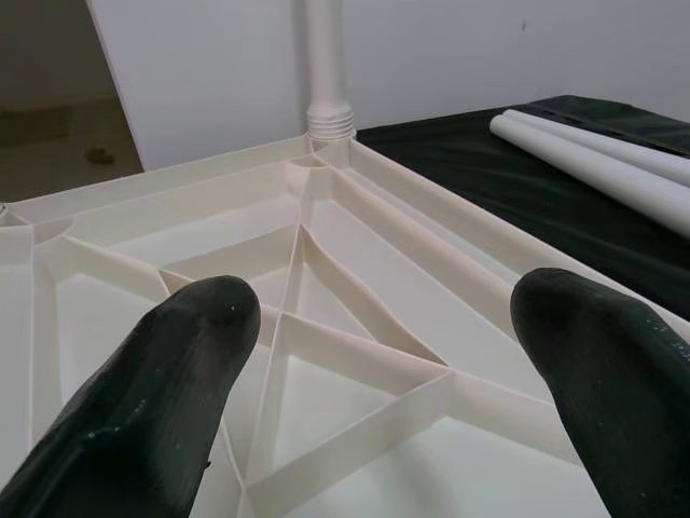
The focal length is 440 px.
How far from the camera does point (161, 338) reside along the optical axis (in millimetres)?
67

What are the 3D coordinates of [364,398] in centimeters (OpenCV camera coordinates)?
(0.8, 7.1, 22.5)

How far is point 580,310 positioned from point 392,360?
0.513ft

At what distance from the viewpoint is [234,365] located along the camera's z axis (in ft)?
0.297

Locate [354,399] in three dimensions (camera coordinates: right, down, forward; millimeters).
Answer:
(2, 72, 225)

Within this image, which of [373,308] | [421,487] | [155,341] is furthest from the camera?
[373,308]

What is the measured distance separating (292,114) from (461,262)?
0.296 meters

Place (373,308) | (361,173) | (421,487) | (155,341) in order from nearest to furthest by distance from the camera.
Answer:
1. (155,341)
2. (421,487)
3. (373,308)
4. (361,173)

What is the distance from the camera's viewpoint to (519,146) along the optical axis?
54.1 cm

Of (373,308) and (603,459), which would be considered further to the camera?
(373,308)

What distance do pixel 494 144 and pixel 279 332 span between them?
1.398ft

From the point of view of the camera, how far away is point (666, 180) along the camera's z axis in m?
0.394

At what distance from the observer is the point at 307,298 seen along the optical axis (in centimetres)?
30.1

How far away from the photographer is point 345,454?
0.637ft

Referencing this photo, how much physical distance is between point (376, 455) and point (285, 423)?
0.048m

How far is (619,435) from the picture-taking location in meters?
0.071

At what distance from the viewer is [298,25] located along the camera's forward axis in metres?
0.466

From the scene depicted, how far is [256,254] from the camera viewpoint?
32.5 cm

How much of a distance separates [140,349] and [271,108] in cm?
47.1

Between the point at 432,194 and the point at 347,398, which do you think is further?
the point at 432,194

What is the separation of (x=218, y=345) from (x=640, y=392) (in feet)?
0.224

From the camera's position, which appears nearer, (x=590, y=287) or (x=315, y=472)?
(x=590, y=287)

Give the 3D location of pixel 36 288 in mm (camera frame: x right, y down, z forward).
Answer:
(-204, 18, 282)
